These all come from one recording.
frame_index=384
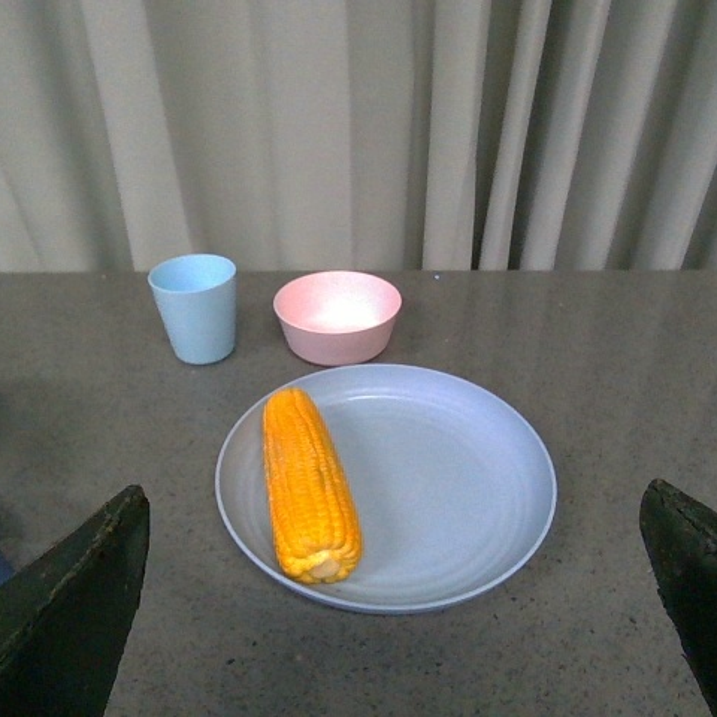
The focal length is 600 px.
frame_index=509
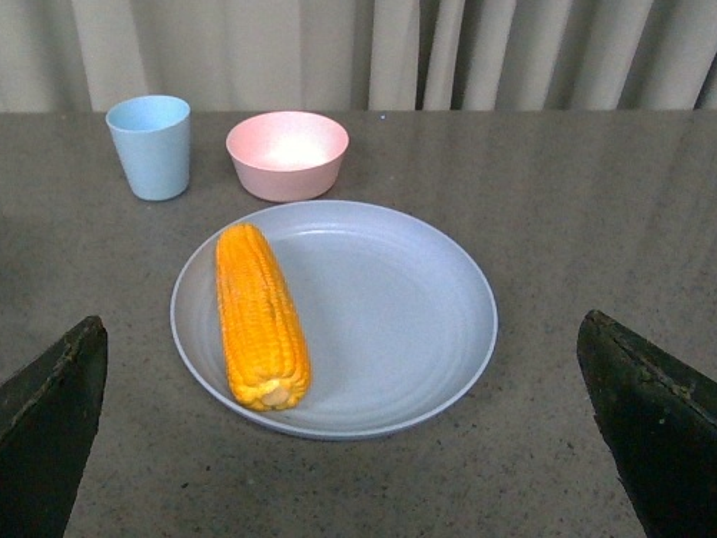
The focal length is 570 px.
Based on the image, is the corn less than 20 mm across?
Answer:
No.
